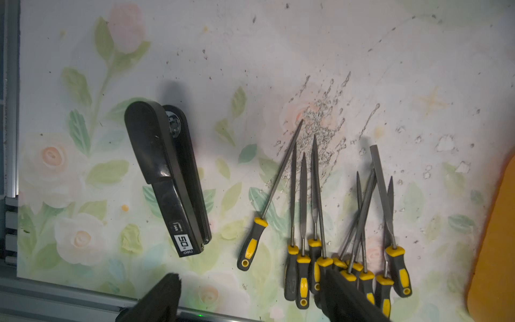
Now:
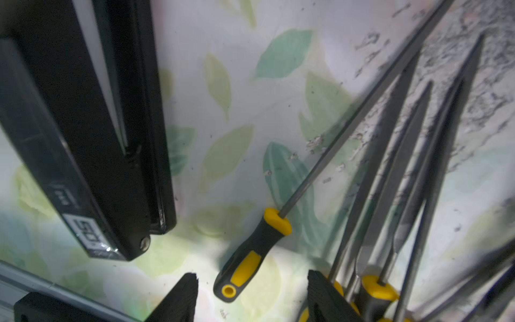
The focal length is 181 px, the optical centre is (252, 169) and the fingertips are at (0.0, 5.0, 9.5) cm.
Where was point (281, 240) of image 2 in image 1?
[264, 230]
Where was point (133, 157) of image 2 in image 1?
[193, 207]
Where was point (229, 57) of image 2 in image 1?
[226, 158]
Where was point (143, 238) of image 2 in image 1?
[201, 244]
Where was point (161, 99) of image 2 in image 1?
[199, 179]
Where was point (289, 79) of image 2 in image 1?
[252, 161]
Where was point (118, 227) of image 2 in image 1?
[195, 237]
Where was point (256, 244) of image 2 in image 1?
[253, 235]
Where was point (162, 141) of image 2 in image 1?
[202, 197]
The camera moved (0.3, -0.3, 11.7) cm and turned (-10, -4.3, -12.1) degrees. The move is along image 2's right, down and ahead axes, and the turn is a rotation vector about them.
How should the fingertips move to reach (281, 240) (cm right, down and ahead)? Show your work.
In image 1: (264, 230)
Lens distortion: small
Without the rotation = (264, 230) rotated by (10, 4.3, 12.1) degrees = (267, 199)
Parallax in y = 199 − 240 = -41 px
Pixels from centre = 199 − 169 = 30 px
Depth = (focal length × move down − pixels from centre × move ahead) ÷ parallax = (181 × (-0.3) − 30 × 11.7) ÷ (-41) = (-54.3 − 351) ÷ (-41) = -405.3 ÷ (-41) = 9.9 cm
Right of the camera ≈ 1.6 cm
Down from the camera ≈ 3.7 cm
Offset = (right, down, depth) − fingertips = (1.6, 3.7, 9.9) − (0.0, 5.0, 9.5) = (1.6, -1.3, 0.4) cm
Between the fingers? maybe
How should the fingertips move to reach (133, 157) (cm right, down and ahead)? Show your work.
In image 1: (193, 207)
Lens distortion: small
Without the rotation = (193, 207) rotated by (10, 4.3, 12.1) degrees = (205, 163)
Parallax in x = 205 − 133 = 72 px
Pixels from centre = 205 − 252 = -47 px
Depth = (focal length × move right − pixels from centre × move ahead) ÷ parallax = (181 × 0.3 − (-47) × 11.7) ÷ 72 = (54.3 − (-549.9)) ÷ 72 = 604.2 ÷ 72 = 8.4 cm
Right of the camera = (x − centre x) × depth ÷ focal length = (133 − 252) × 8.4 ÷ 181 = -5.5 cm
Down from the camera = (y − centre y) × depth ÷ focal length = (157 − 169) × 8.4 ÷ 181 = -0.6 cm
Offset = (right, down, depth) − fingertips = (-5.5, -0.6, 8.4) − (0.0, 5.0, 9.5) = (-5.5, -5.6, -1.1) cm
Between the fingers? no
